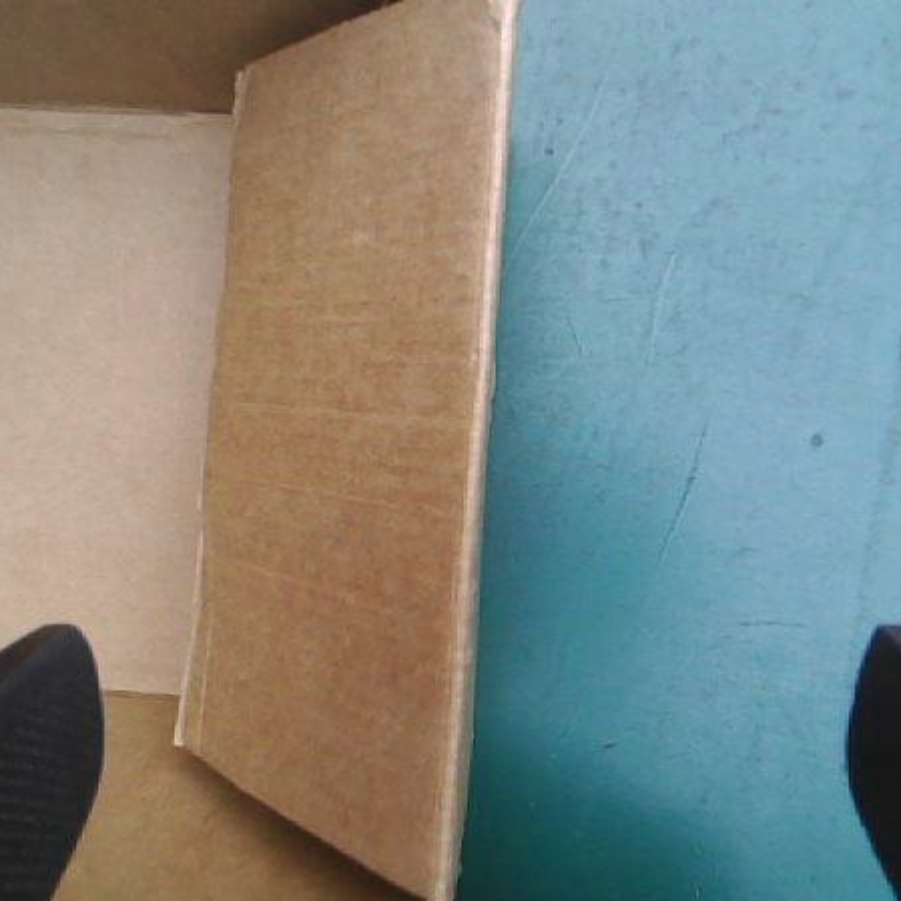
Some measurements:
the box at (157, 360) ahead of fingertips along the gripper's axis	189 mm.
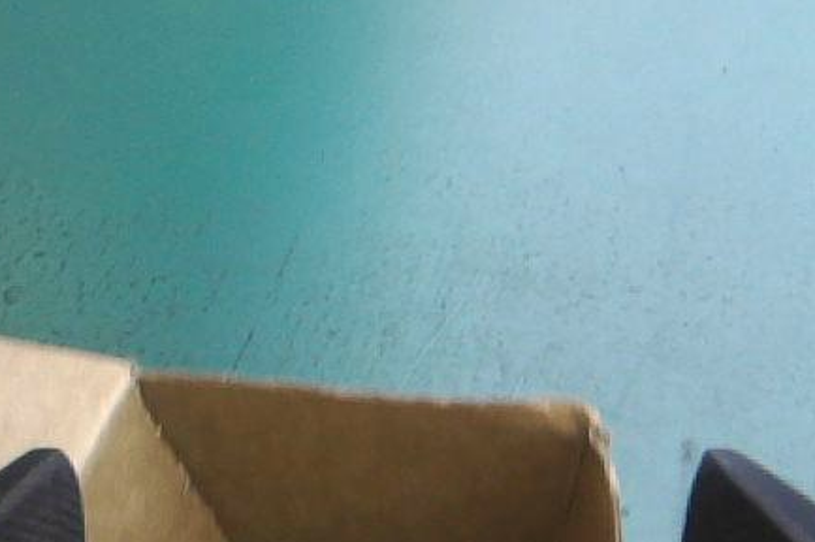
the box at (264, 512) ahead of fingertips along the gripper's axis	126 mm.
